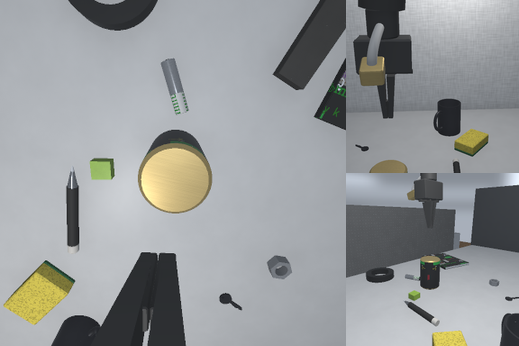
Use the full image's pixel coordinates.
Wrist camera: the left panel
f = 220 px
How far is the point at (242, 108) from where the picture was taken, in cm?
30.1 cm.
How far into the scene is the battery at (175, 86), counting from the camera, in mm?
278 mm.
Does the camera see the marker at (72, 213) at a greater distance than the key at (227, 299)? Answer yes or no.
No.
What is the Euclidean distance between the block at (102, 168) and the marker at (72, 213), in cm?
8.8 cm.
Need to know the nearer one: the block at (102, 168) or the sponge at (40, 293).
The block.
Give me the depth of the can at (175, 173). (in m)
0.216 m.
